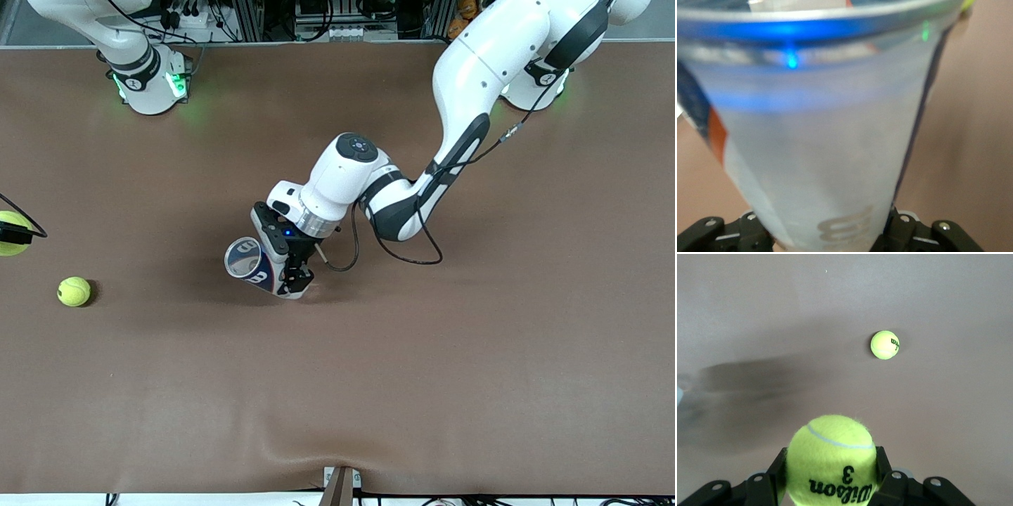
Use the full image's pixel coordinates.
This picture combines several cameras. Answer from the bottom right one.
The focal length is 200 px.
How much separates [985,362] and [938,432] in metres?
0.246

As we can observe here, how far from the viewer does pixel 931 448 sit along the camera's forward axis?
25.55 inches

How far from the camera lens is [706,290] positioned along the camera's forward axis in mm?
466

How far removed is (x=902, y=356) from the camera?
1.764 feet

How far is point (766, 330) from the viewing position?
50.2 cm

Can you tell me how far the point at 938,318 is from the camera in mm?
506

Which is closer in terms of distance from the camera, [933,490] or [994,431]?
[933,490]

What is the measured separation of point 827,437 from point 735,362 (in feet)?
1.631

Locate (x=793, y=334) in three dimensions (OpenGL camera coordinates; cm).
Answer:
(-13.2, 11.6, -50.8)

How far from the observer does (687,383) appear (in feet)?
1.781

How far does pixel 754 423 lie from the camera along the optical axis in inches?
23.38

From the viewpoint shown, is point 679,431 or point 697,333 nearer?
point 697,333

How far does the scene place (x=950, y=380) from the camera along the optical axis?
0.567m

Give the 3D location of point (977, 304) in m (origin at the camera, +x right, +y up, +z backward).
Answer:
(0.324, 0.188, -0.496)

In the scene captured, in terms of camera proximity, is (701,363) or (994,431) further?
(994,431)

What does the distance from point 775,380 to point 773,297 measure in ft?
0.692

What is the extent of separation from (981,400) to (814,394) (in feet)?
1.599
